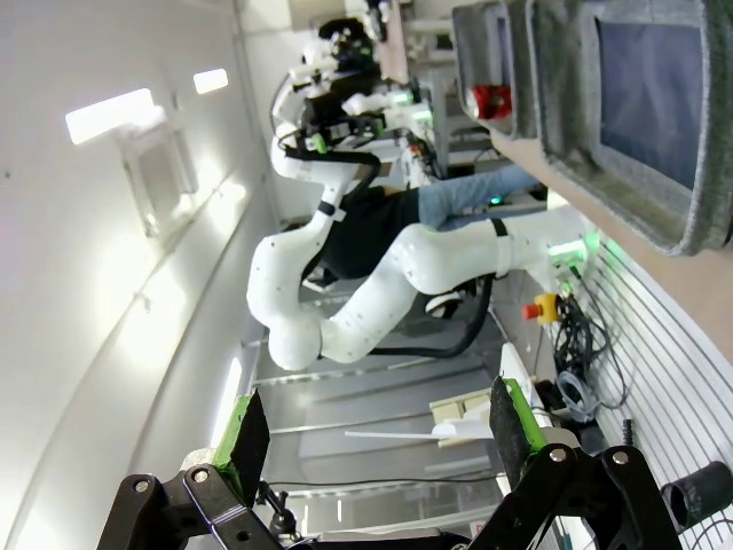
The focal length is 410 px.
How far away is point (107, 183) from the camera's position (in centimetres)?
212.8

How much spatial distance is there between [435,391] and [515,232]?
3.06m

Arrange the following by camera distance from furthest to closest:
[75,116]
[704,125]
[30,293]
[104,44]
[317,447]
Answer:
[317,447], [104,44], [75,116], [30,293], [704,125]

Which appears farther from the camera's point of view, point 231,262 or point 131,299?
point 231,262

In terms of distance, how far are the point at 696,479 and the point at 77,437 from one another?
7.375ft

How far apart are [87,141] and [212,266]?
1.67 m

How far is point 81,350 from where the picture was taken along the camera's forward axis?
176.9 centimetres

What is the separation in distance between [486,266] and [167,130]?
2.98 m

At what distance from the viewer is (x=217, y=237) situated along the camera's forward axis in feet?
11.96

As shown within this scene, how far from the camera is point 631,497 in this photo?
0.07 m

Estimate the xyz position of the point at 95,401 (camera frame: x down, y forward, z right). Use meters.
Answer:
(0.591, 1.801, -1.366)

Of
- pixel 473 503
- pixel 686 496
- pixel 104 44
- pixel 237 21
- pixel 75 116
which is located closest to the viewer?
pixel 686 496

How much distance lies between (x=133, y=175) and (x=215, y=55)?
2.47 metres

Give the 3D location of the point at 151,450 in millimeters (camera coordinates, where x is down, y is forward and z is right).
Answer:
(981, 2164, -1254)

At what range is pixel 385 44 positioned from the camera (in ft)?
7.50

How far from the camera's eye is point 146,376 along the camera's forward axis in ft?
7.49

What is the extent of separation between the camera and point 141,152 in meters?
2.52

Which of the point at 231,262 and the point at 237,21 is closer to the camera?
the point at 231,262

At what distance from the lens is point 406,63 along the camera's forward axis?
2.07 metres

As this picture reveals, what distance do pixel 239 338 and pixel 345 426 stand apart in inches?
50.23

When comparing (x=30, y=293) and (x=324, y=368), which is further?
(x=324, y=368)

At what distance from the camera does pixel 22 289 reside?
1413 mm

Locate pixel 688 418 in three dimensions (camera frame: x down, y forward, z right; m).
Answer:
(0.204, 0.483, 0.505)
